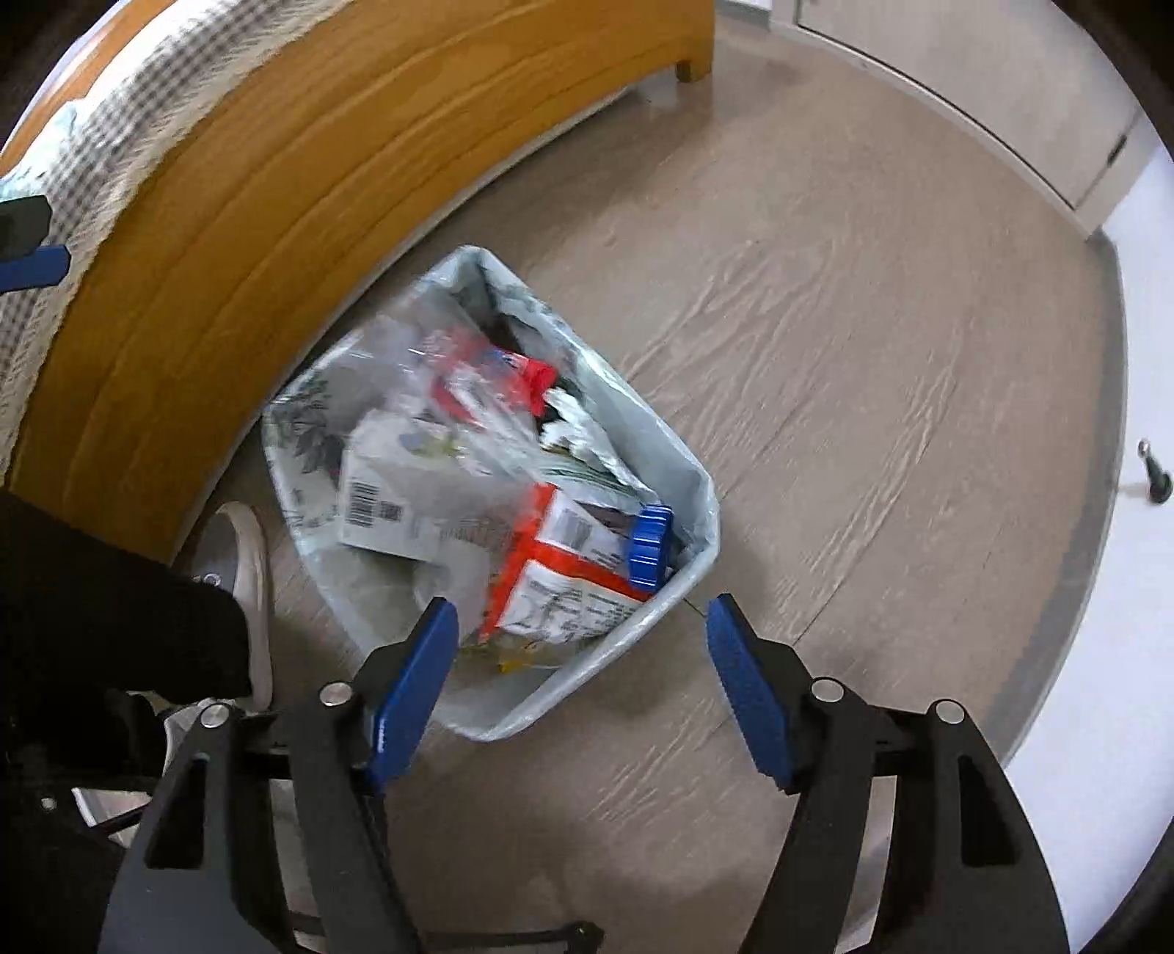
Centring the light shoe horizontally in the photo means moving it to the right.
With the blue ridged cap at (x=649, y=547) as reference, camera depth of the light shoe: farther.
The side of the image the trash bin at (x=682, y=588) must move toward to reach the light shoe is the left.
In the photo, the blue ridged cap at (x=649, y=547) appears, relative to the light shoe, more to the right.
